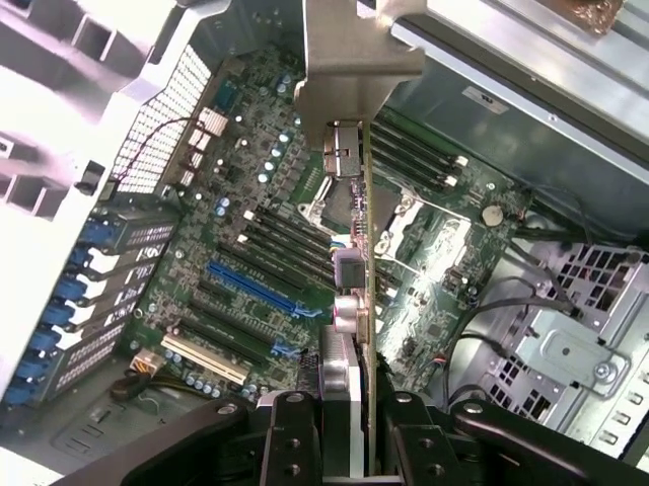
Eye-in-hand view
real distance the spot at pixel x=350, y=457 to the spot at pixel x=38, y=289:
20.8 cm
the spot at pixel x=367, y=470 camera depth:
11.1 cm
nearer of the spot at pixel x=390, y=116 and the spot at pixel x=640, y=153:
The spot at pixel x=640, y=153
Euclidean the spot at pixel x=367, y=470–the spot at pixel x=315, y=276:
25.8 cm
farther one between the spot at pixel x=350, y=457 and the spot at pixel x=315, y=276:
The spot at pixel x=315, y=276
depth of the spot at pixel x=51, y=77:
36.3 cm
